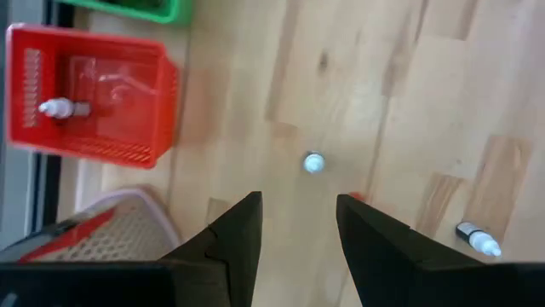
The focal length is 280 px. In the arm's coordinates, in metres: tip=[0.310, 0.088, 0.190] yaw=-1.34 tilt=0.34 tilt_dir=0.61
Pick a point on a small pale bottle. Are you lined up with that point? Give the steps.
Small pale bottle: pixel (313, 162)
Going straight down, the gripper lands at: (307, 172)
Gap right in the picture ≈ 0.005 m
Gap up in the picture ≈ 0.009 m
Picture right, in the arm's axes = (cos(yaw), sin(yaw)) = (cos(-1.34), sin(-1.34)) = (0.229, -0.973)
Picture up, in the arm's axes = (-sin(yaw), cos(yaw)) = (0.973, 0.229)
Move = gap right · picture right + gap up · picture up = 0.005 · (0.229, -0.973) + 0.009 · (0.973, 0.229) = (0.010, -0.003) m
New position = tip + move = (0.310, 0.088) + (0.010, -0.003) = (0.320, 0.085) m
Distance to move = √(0.010² + (-0.003)²) = 0.010 m
Lined up (within 0.02 m)? 0.010 < 0.02, so yes
